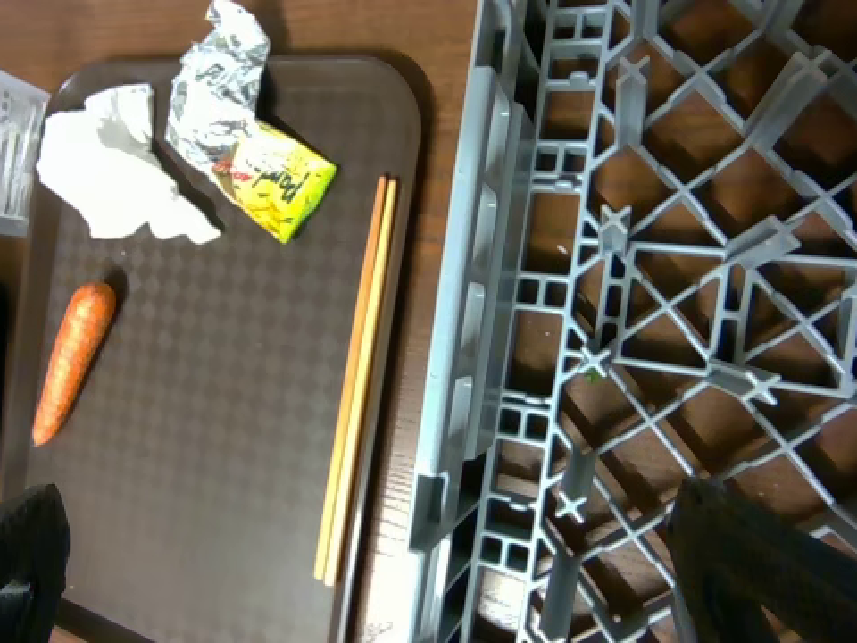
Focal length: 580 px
Measured only along the gripper's pointing direction, how far away from the fingertips is the carrot at (88, 315)?
approx. 28.6 cm
Quick one: lateral offset from the jaws to the carrot at (88, 315)?
19.7 cm to the left
remaining TCP advance to the brown tray at (184, 461)?
approx. 24.0 cm
Is the target, the brown tray at (184, 461), left or right of where the fingers are?
left
